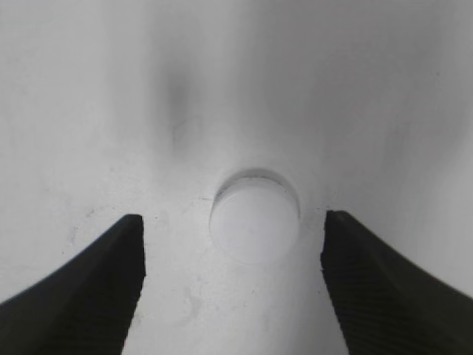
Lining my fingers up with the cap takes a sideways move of 0.010 metres to the right.
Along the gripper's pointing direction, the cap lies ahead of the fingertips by 0.038 metres.
